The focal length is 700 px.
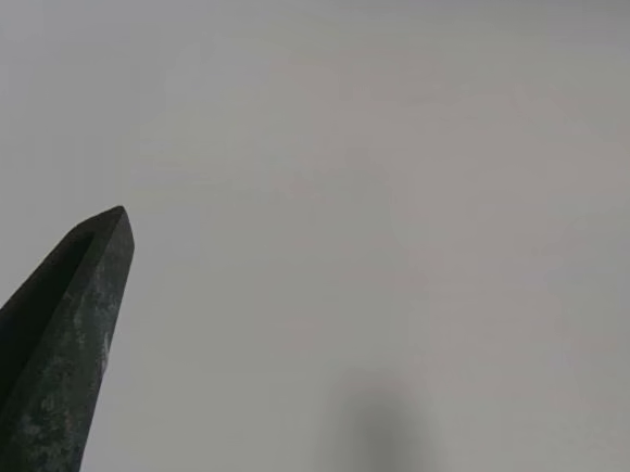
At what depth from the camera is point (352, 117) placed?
0.978ft

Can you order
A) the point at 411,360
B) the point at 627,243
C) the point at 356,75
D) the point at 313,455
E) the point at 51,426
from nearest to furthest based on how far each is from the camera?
the point at 51,426
the point at 313,455
the point at 411,360
the point at 627,243
the point at 356,75

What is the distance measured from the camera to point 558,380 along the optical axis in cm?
20.2

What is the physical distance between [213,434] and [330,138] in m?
0.140

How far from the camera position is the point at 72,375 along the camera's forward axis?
94mm

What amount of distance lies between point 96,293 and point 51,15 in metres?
0.296

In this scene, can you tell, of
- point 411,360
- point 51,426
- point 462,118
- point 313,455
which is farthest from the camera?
point 462,118

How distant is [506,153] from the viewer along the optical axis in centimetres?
28.2

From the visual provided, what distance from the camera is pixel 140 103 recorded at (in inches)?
11.93

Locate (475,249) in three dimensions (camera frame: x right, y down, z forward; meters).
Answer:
(0.056, 0.005, 0.242)

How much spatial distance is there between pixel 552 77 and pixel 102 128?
0.203 meters

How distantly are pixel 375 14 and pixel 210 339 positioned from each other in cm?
22.1

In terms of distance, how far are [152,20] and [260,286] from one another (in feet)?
0.625

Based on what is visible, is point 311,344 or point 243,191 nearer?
point 311,344

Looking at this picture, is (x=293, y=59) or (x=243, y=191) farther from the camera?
(x=293, y=59)

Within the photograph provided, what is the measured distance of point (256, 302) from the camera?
0.223m

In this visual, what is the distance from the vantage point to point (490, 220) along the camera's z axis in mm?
253

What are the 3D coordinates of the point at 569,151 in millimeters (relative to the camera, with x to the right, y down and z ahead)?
(104, -35, 284)

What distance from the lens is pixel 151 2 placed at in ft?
1.214

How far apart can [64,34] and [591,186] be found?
9.99 inches

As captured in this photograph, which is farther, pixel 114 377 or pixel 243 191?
pixel 243 191

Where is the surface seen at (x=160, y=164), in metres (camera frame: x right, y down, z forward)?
(-0.059, -0.028, 0.272)

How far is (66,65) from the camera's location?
324 mm
